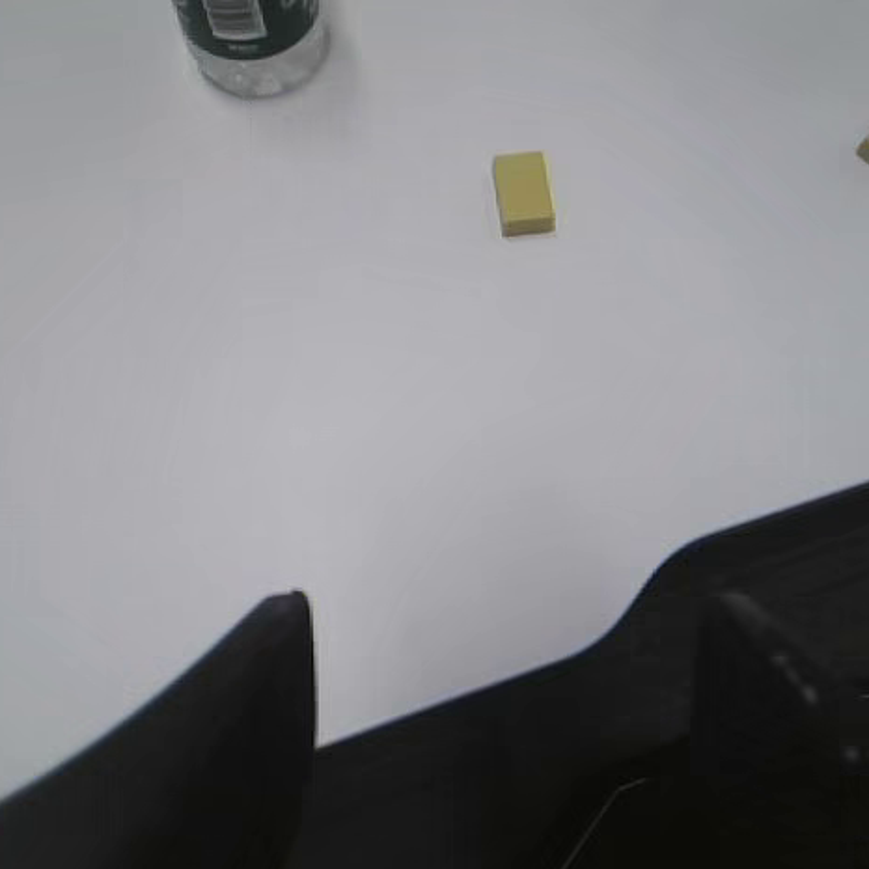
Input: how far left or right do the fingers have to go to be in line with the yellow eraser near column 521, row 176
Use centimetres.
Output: Right: 1.2 centimetres
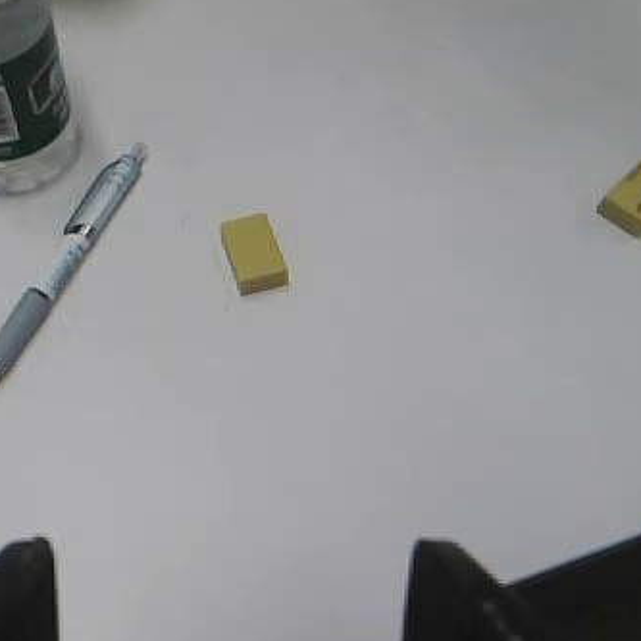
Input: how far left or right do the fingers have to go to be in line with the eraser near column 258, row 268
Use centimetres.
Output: Right: 1.8 centimetres
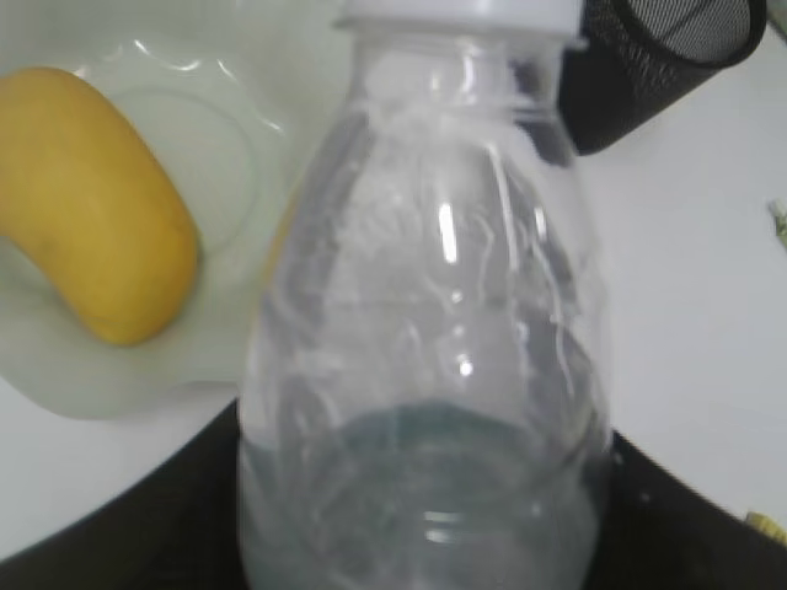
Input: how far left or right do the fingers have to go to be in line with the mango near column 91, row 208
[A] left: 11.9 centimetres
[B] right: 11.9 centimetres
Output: A
